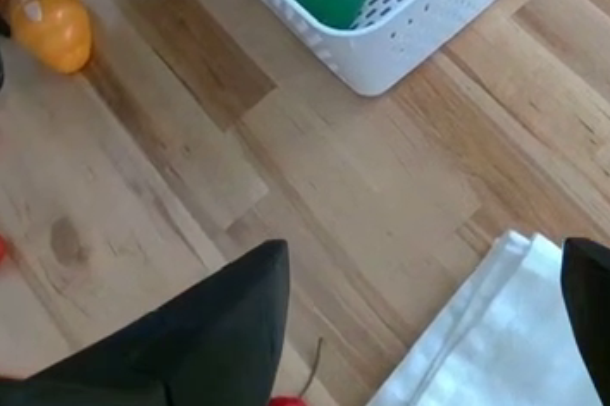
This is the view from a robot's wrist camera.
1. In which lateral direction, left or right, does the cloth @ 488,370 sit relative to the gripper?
Right, I think.
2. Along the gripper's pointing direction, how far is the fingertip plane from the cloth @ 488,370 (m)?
Estimated 0.12 m.
